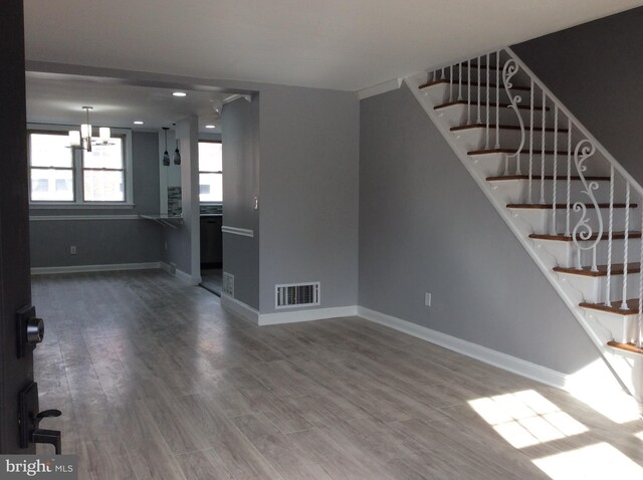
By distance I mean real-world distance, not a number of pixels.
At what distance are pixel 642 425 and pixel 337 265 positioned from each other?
10.4 feet

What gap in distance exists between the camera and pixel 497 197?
4008mm

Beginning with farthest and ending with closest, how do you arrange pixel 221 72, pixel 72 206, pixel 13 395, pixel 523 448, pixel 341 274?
1. pixel 72 206
2. pixel 341 274
3. pixel 221 72
4. pixel 523 448
5. pixel 13 395

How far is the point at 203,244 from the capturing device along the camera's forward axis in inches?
365

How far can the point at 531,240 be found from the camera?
3750mm

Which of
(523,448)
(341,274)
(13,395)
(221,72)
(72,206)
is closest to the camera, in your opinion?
(13,395)

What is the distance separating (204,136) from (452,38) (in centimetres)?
661

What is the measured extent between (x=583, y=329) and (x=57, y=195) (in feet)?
26.2

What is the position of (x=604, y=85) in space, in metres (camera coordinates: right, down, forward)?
(2.23, -1.22, 4.36)

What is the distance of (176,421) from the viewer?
10.0 ft

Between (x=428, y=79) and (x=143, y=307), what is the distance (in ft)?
12.7

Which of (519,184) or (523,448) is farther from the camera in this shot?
(519,184)

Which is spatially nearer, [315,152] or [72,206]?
[315,152]

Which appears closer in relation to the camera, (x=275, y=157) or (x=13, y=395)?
(x=13, y=395)

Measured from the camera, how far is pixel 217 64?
14.4 feet

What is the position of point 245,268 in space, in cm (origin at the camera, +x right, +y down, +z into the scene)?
(-78, 29, 564)

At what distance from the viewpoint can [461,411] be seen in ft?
10.5

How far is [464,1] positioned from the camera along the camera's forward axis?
117 inches

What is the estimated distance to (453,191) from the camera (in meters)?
4.43

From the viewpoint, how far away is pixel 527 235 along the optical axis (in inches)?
149

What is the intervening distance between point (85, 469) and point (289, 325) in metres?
2.92

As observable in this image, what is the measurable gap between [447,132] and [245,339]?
2448 millimetres

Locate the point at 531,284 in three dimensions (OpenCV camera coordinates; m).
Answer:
(1.43, 0.30, 3.75)
